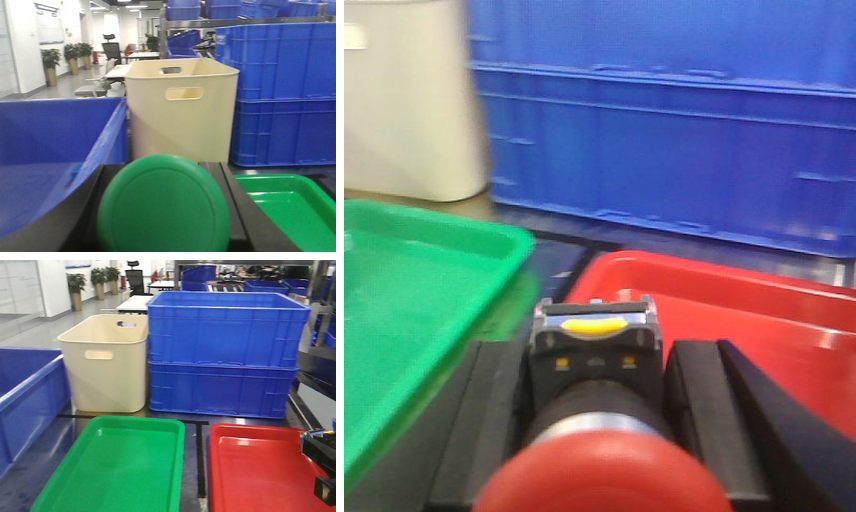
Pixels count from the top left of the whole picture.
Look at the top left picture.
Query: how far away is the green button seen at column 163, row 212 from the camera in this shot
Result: 7.2 centimetres.
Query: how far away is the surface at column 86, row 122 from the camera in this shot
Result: 64.3 centimetres.
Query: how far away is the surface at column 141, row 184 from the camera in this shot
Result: 7.5 centimetres.
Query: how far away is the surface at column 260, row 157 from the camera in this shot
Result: 61.6 centimetres.
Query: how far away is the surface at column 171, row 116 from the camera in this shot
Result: 54.5 centimetres.
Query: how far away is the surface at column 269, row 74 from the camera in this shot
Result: 56.2 centimetres.
